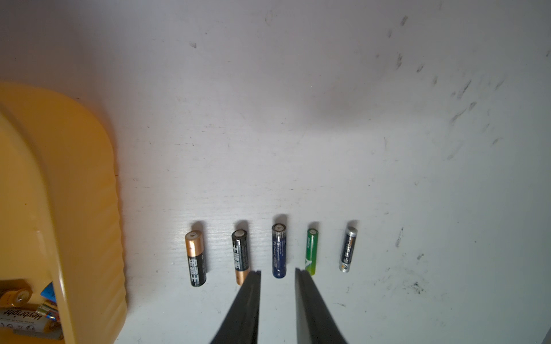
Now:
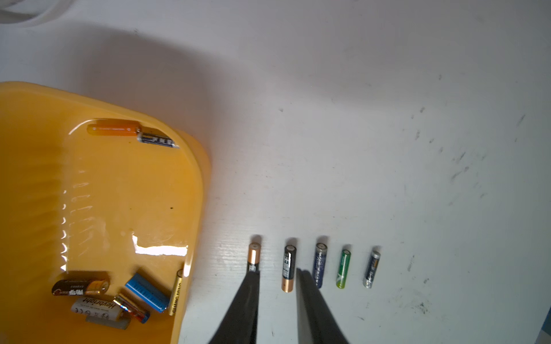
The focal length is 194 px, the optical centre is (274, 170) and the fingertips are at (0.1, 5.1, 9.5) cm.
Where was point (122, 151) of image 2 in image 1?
out of view
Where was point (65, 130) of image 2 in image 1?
out of view
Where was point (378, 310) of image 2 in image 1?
[361, 294]
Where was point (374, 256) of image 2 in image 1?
[350, 234]
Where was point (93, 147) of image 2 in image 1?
out of view
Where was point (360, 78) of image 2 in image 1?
out of view
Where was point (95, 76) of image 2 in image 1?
out of view
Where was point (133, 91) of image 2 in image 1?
out of view
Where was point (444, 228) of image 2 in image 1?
[442, 189]
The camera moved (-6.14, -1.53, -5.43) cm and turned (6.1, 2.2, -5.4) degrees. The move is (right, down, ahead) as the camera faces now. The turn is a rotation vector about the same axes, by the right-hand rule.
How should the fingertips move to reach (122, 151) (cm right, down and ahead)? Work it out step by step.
In image 1: out of view, so can't triangulate
Estimated depth ≈ 19.3 cm
Right of the camera ≈ -15.3 cm
Down from the camera ≈ -1.8 cm
Offset = (right, down, depth) - fingertips = (-15.3, -1.8, 19.3) - (0.1, 5.1, 9.5) = (-15.4, -6.9, 9.8) cm
Between the fingers? no
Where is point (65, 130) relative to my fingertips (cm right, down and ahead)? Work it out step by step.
In image 1: out of view, so can't triangulate
Estimated depth ≈ 18.0 cm
Right of the camera ≈ -19.6 cm
Down from the camera ≈ -3.5 cm
Offset = (right, down, depth) - fingertips = (-19.6, -3.5, 18.0) - (0.1, 5.1, 9.5) = (-19.7, -8.6, 8.5) cm
Between the fingers? no
